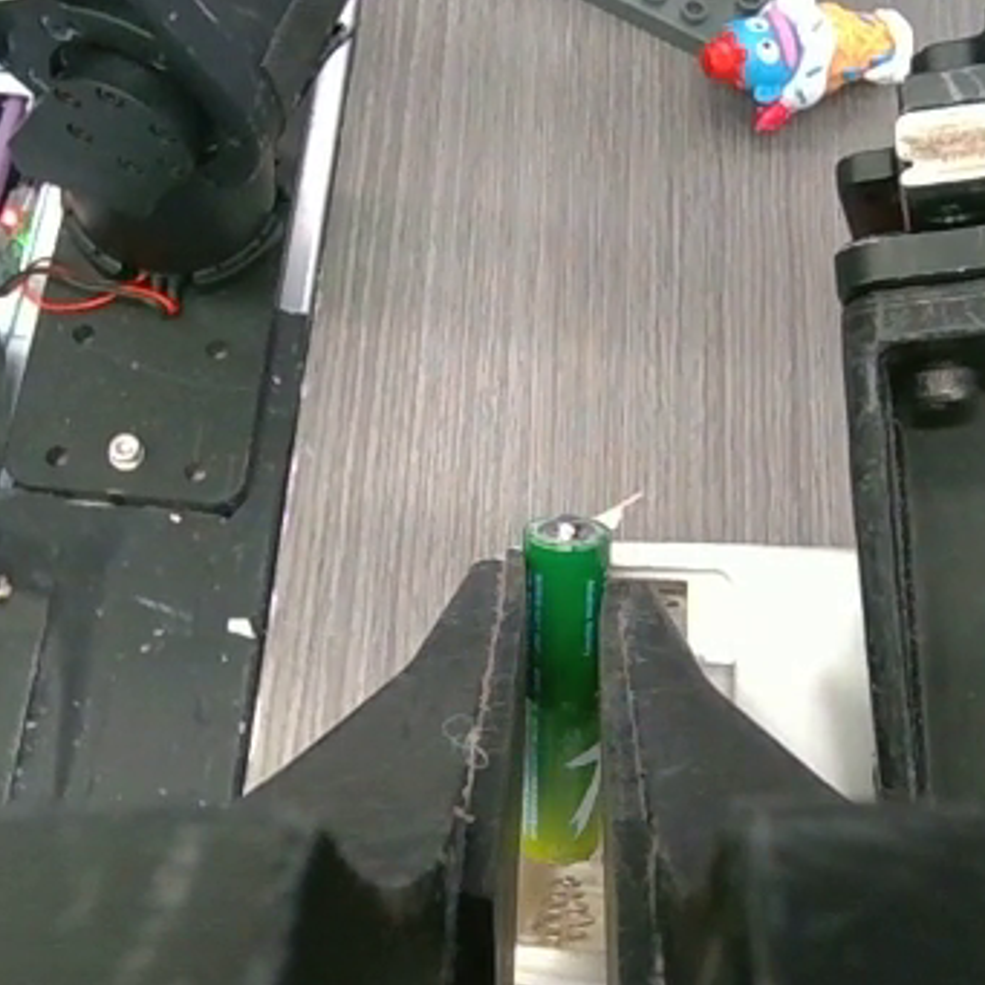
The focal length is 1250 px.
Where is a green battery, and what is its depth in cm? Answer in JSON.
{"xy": [564, 582], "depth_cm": 13.5}
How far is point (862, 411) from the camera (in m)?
0.118
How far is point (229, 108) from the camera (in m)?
0.286
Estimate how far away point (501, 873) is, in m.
0.083
